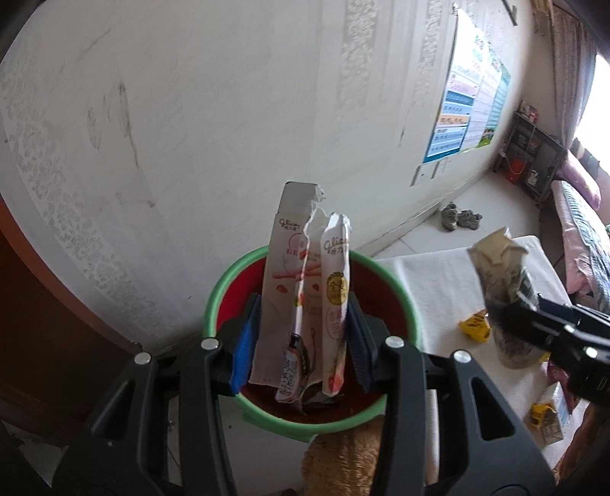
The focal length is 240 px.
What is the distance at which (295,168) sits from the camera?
1.385ft

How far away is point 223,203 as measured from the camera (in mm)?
381

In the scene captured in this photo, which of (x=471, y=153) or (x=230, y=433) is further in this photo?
(x=471, y=153)

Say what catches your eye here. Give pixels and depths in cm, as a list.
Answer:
- cup [503, 282]: 10.4 cm
- torn pink-and-white snack box [305, 290]: 10.4 cm

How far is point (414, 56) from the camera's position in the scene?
0.37 metres

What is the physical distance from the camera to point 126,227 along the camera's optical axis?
289mm

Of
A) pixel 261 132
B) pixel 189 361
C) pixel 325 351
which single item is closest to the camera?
pixel 189 361

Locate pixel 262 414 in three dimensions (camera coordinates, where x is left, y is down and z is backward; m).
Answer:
(0.039, 0.166, -0.178)

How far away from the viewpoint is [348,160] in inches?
19.37

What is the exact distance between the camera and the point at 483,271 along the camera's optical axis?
0.12m

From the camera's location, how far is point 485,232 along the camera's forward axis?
1.10 m

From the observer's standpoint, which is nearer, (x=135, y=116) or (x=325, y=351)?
(x=325, y=351)

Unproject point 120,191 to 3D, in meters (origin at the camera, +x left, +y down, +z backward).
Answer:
(0.256, -0.069, -0.251)

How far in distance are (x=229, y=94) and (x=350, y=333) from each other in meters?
0.31

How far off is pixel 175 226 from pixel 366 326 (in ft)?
1.18

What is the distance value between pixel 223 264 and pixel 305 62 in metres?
0.41

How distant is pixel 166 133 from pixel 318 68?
9.78 inches

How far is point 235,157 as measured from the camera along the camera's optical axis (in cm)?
33.7
